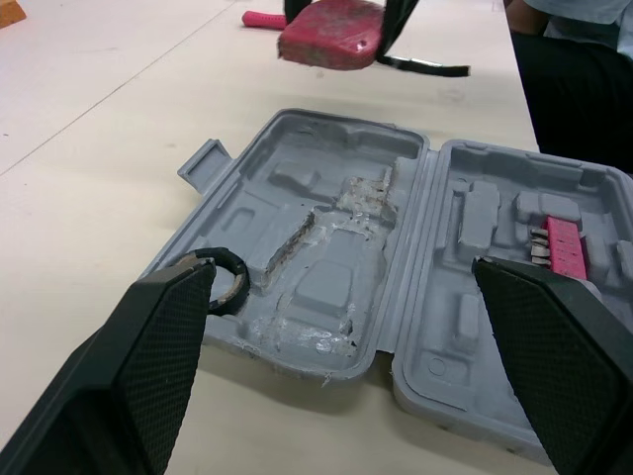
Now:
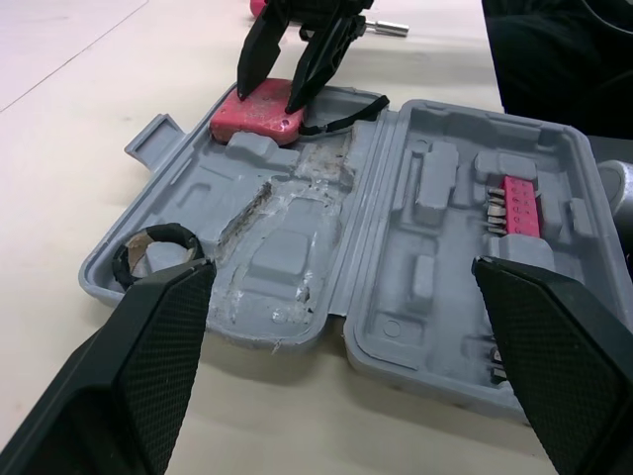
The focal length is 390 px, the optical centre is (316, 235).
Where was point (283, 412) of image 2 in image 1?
[328, 446]
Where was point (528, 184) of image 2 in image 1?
[572, 225]
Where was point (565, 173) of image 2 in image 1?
[609, 215]
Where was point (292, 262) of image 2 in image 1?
[335, 294]
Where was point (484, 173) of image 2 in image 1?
[526, 213]
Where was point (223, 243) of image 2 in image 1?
[269, 271]
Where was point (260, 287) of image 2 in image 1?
[305, 317]
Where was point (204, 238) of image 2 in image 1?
[252, 265]
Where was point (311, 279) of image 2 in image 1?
[353, 312]
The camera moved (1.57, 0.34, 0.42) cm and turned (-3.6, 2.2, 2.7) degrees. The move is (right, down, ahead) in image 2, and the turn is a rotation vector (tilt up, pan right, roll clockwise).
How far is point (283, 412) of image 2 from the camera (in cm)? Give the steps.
Match in image 1: (328, 446)
Lens distortion: small
With the camera's turn undone = (328, 446) rotated by (3.6, -2.2, -2.7) degrees = (322, 415)
Parallax in x = 322 - 283 = 39 px
Pixels from centre = 322 - 316 = 6 px
Depth = (focal length · move right - pixels from centre · move ahead) / parallax = (390 · 1.57 - 6 · 0.42) / 39 = (612.3 - 2.52) / 39 = 609.78 / 39 = 15.6 cm
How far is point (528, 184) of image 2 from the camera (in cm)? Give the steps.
Match in image 1: (572, 225)
Lens distortion: small
With the camera's turn undone = (572, 225) rotated by (3.6, -2.2, -2.7) degrees = (551, 189)
Parallax in x = 551 - 528 = 23 px
Pixels from centre = 551 - 316 = 235 px
Depth = (focal length · move right - pixels from centre · move ahead) / parallax = (390 · 1.57 - 235 · 0.42) / 23 = (612.3 - 98.7) / 23 = 513.6 / 23 = 22.3 cm
